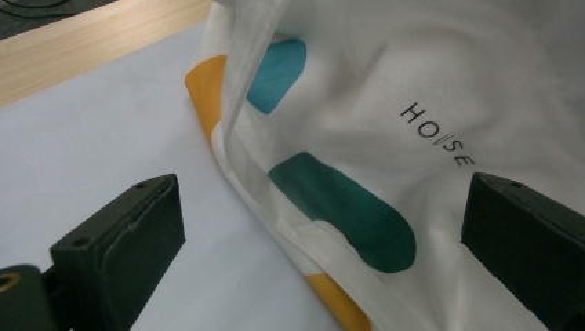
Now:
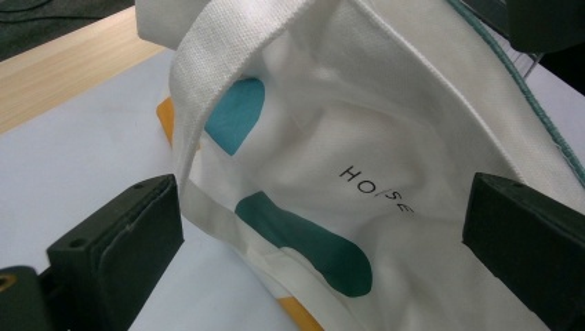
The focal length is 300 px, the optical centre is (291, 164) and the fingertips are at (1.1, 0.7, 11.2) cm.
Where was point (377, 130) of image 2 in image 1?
[451, 55]
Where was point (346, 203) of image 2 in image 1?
[401, 153]
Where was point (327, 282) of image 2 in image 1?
[362, 258]
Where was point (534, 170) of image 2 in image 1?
out of view
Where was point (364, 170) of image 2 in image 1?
[430, 107]
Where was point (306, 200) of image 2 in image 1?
[356, 150]
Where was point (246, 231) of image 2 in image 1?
[278, 198]
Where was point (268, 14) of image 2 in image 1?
out of view
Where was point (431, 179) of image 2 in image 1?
[510, 111]
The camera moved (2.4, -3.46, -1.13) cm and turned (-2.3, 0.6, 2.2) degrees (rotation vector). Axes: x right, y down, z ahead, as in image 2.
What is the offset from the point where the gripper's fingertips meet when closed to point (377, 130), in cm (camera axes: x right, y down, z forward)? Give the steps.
Match in image 1: (451, 55)
Lens distortion: small
With the camera's turn undone = (451, 55) rotated by (2.3, -0.6, -2.2) degrees = (445, 36)
Disparity in y = 36 - 130 = -94 px
Pixels from centre = 36 - 164 = -128 px
Depth = (focal length · move down - pixels from centre · move ahead) / disparity = (300 · (-3.46) - (-128) · (-1.13)) / (-94) = (-1038 - 144.64) / (-94) = -1182.64 / (-94) = 12.6 cm
Right of the camera = (x - centre x) · depth / focal length = (377 - 291) · 12.6 / 300 = 3.6 cm
Down from the camera = (y - centre y) · depth / focal length = (130 - 164) · 12.6 / 300 = -1.4 cm
From the fingertips = (right, down, depth) - fingertips = (3.6, -1.4, 12.6) - (1.1, 0.7, 11.2) = (2.5, -2.1, 1.4) cm
Would closing now pinch that exact spot? no
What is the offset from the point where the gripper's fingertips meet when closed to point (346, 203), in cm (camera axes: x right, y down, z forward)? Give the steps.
Match in image 1: (401, 153)
Lens distortion: small
With the camera's turn undone = (401, 153) rotated by (2.3, -0.6, -2.2) degrees = (397, 137)
Disparity in y = 137 - 203 = -66 px
Pixels from centre = 137 - 164 = -27 px
Depth = (focal length · move down - pixels from centre · move ahead) / disparity = (300 · (-3.46) - (-27) · (-1.13)) / (-66) = (-1038 - 30.51) / (-66) = -1068.51 / (-66) = 16.2 cm
Right of the camera = (x - centre x) · depth / focal length = (346 - 291) · 16.2 / 300 = 3.0 cm
Down from the camera = (y - centre y) · depth / focal length = (203 - 164) · 16.2 / 300 = 2.1 cm
From the fingertips = (right, down, depth) - fingertips = (3.0, 2.1, 16.2) - (1.1, 0.7, 11.2) = (1.9, 1.4, 5.0) cm
Would closing now pinch that exact spot? no
